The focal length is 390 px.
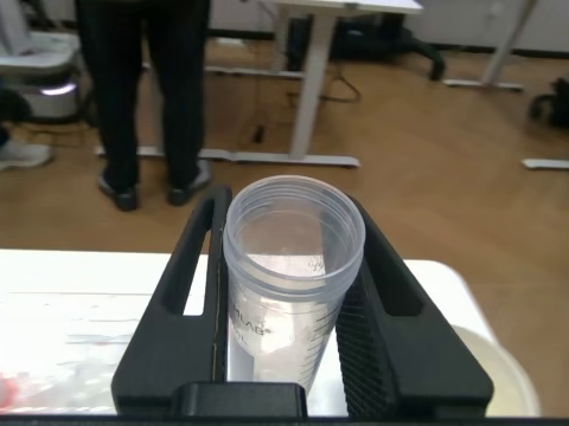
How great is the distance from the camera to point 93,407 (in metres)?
0.27

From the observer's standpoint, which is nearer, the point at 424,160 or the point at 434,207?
the point at 434,207

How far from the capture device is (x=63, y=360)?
0.28m

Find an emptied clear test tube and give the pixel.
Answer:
[287,278]

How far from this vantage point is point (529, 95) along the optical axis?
9.096ft

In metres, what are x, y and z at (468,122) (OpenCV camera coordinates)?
(1.067, -0.529, 2.355)

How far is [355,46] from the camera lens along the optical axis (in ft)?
9.09

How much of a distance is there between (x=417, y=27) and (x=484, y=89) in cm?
73.7

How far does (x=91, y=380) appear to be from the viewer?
0.27 m

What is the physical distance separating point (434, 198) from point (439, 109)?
0.94 metres

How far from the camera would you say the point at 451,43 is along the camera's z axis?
10.605ft

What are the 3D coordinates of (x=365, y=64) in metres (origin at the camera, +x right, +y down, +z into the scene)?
(0.574, -1.068, 2.836)

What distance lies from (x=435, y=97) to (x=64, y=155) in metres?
2.20

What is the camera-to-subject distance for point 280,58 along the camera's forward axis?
8.018 feet

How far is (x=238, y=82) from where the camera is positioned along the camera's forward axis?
2.38m

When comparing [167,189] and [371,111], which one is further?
[371,111]

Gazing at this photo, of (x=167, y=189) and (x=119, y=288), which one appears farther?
(x=167, y=189)

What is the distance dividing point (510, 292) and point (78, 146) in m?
1.84
